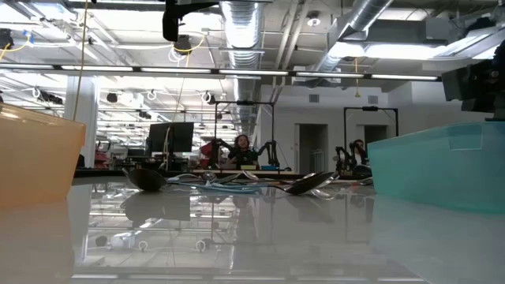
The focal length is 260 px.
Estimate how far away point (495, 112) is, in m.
0.283
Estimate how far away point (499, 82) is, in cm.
21.8
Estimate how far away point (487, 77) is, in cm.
22.0
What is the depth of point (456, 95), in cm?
25.9
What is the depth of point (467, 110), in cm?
32.1
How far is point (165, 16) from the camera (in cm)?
48.0
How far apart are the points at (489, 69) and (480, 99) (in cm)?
10.8
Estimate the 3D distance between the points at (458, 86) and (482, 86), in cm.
1.8
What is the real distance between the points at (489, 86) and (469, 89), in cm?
1.5
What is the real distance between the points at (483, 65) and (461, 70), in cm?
1.8
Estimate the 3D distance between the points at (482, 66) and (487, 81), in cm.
1.4
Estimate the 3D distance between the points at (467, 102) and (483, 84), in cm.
11.0
